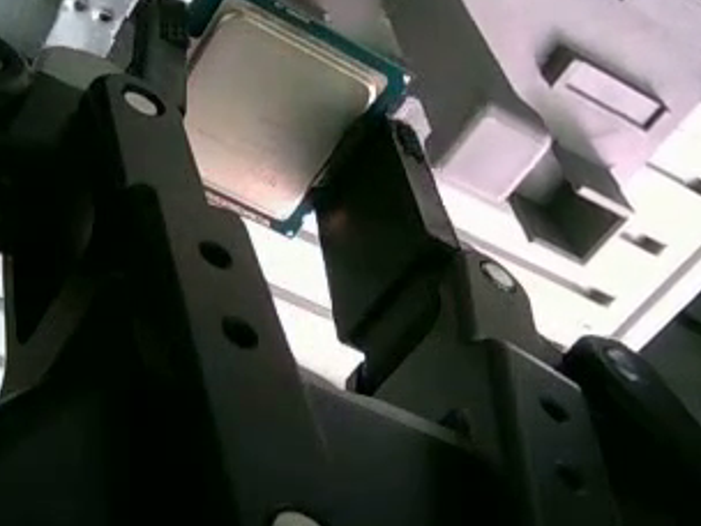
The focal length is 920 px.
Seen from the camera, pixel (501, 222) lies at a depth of 48.8 cm.
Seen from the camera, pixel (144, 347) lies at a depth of 8.1 cm.
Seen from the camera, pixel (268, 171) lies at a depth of 15.2 cm.
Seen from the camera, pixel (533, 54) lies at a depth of 42.4 cm.
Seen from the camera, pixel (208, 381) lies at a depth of 7.3 cm.
